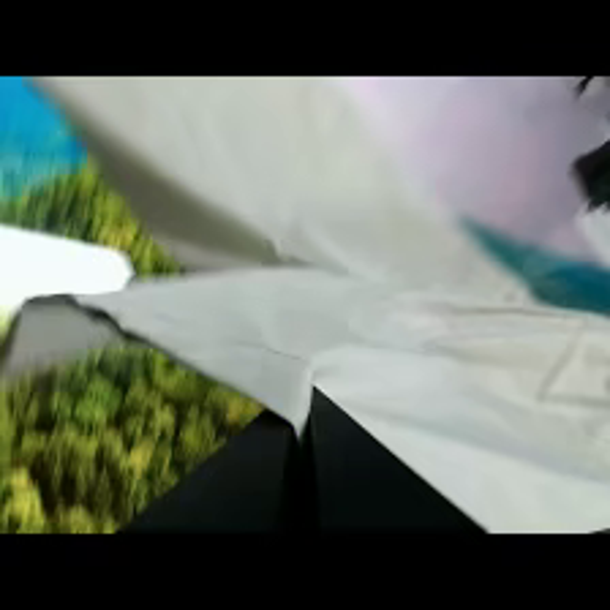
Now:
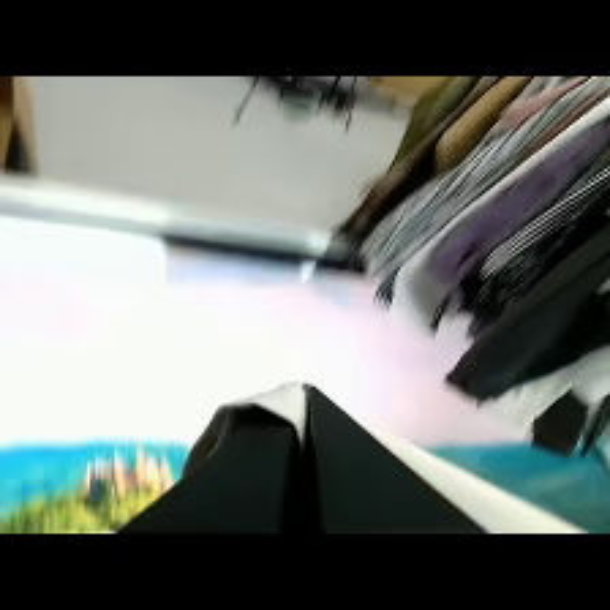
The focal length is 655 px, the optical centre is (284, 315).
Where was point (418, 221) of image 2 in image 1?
out of view
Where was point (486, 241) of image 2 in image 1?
out of view
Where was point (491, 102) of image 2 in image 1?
out of view
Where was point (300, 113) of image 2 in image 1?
out of view
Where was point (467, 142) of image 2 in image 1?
out of view
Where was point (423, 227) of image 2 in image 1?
out of view
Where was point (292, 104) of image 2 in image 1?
out of view
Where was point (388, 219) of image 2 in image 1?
out of view
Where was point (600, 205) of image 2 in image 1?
out of view
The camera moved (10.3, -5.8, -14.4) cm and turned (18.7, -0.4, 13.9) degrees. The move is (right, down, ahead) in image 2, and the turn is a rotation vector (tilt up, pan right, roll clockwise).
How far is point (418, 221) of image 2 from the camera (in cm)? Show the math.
In image 1: out of view, so can't triangulate
Depth: about 127.0 cm
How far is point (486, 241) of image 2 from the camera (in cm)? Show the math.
In image 1: out of view, so can't triangulate
Depth: about 117.0 cm
